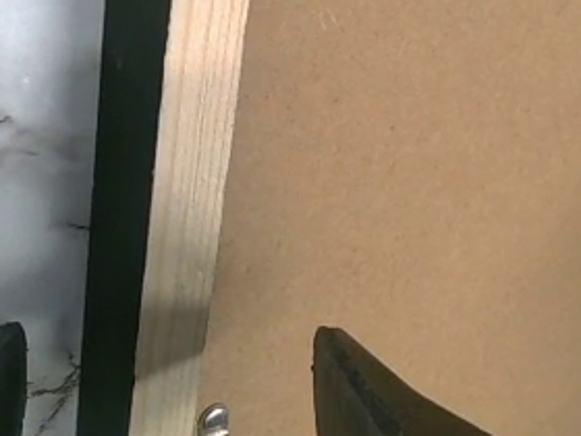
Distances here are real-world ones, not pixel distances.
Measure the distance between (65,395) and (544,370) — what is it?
0.559 feet

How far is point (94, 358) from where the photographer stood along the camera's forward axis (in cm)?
15.5

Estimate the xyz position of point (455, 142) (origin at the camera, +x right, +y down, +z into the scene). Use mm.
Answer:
(38, -18, 195)

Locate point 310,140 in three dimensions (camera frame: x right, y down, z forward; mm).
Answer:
(4, -15, 165)

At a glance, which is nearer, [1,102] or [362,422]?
[362,422]

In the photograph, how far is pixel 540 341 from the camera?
262mm

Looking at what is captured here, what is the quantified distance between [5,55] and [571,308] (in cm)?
20.1

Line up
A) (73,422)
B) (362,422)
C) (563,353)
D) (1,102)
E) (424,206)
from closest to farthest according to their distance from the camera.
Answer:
(362,422) → (1,102) → (73,422) → (424,206) → (563,353)

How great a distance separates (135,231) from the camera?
140 millimetres

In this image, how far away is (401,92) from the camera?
0.177 m

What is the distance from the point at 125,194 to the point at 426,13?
0.075m

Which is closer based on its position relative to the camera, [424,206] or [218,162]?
[218,162]

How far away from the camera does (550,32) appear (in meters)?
0.202

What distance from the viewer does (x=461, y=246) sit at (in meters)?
0.214

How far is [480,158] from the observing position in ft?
0.670

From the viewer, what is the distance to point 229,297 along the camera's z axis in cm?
16.8

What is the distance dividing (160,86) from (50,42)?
0.067ft

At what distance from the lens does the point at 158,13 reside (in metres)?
0.126

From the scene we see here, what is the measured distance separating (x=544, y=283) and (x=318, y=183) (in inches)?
4.19

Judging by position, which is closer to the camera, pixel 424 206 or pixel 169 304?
pixel 169 304

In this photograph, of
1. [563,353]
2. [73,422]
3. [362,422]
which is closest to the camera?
[362,422]

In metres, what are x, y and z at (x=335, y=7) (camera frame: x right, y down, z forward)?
(0.008, -0.039, 0.156)
